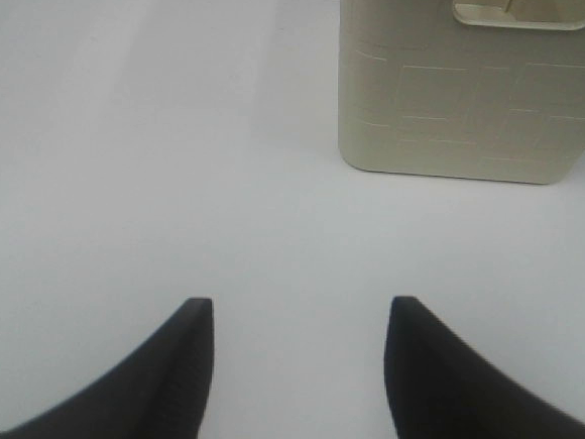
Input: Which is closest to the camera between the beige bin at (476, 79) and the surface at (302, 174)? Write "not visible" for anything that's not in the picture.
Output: The beige bin at (476, 79).
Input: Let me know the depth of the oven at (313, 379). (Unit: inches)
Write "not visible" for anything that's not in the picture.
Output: not visible
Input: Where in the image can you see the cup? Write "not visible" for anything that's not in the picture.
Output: not visible
